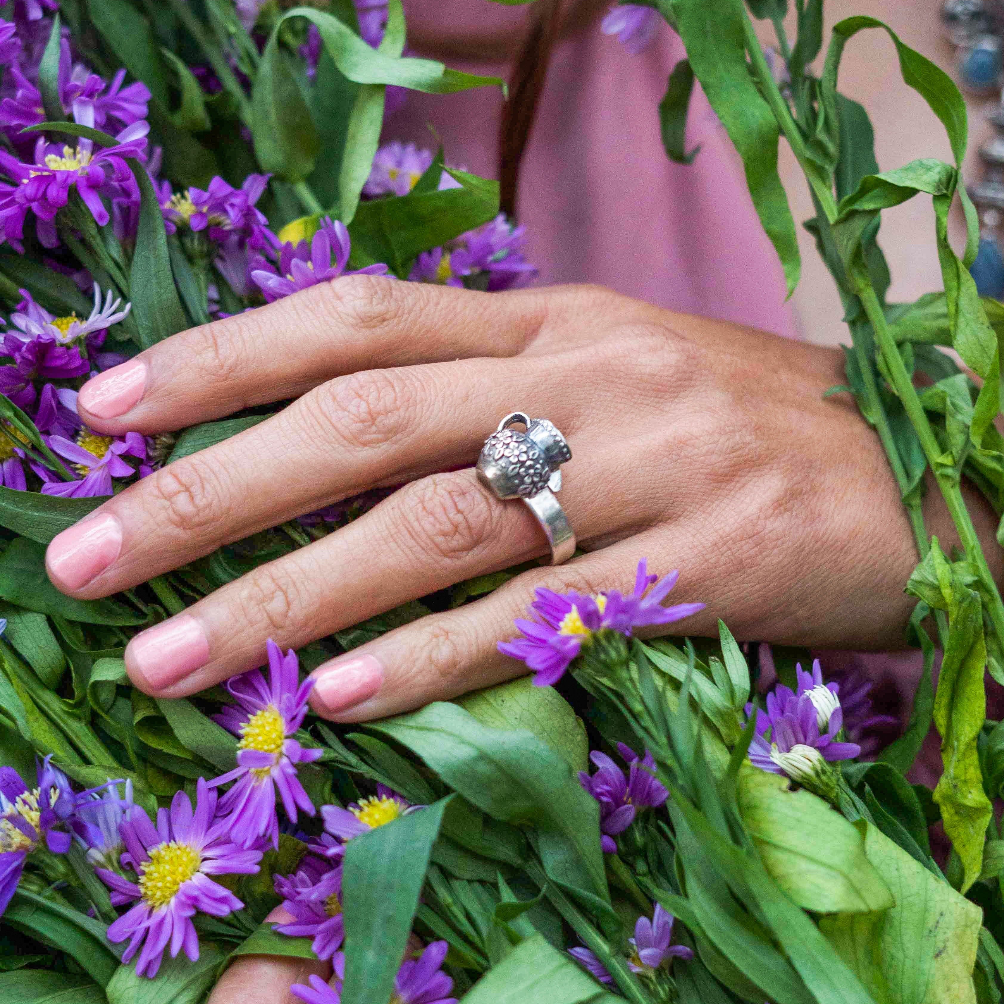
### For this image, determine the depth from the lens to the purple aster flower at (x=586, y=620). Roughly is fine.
24 centimeters

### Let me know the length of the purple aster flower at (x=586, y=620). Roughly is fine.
4 centimeters

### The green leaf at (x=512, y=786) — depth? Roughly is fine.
25 centimeters

